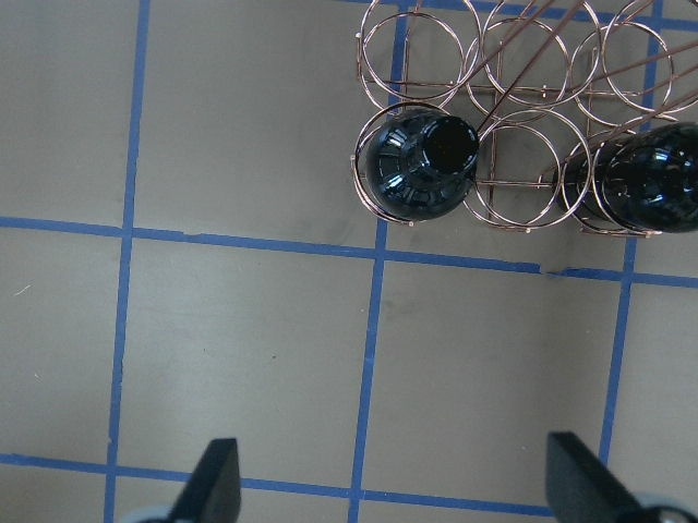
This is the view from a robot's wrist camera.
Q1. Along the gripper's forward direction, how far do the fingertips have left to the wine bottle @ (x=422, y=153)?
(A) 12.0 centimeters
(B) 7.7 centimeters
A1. B

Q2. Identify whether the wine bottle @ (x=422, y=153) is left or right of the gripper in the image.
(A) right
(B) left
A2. A

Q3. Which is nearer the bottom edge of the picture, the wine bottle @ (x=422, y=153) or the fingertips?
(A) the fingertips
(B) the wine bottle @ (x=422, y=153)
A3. A

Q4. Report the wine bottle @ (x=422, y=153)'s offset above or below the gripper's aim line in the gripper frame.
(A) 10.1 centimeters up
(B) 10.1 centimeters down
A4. A

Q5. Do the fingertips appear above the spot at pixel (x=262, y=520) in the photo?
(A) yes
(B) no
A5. A

